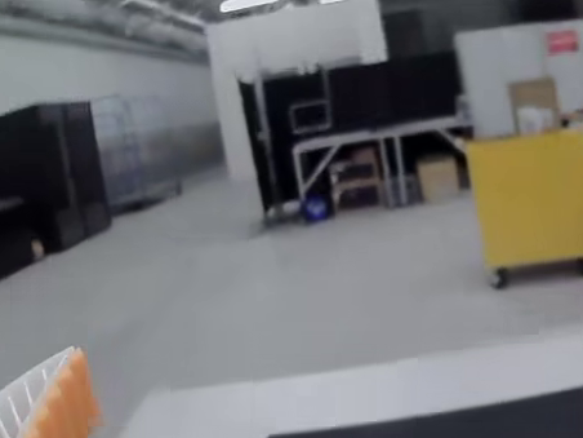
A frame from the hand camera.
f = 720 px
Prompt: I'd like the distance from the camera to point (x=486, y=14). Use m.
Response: 6.40 m

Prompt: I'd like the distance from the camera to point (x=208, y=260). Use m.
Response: 6.18 m

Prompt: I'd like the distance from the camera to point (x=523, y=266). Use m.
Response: 4.22 m

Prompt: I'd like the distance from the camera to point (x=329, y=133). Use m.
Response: 7.15 m

